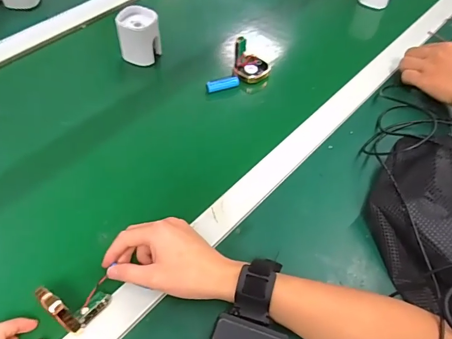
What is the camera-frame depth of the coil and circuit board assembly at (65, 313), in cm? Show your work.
Opposite edges: (41, 307), (111, 296)
Real span parallel to the image plane ≈ 6.8 cm
Apparent span = √((111 − 41)² + (307 − 296)²) = 71 px
Focal length ≈ 380 px
Depth = focal length × real span / apparent span = 380 × 6.8 / 71 = 36.4 cm
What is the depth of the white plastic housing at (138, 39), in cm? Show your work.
Opposite edges: (138, 5), (138, 66)
Real span parallel to the image plane ≈ 9.5 cm
Apparent span = 66 − 5 = 61 px
Depth = focal length × real span / apparent span = 380 × 9.5 / 61 = 59.2 cm
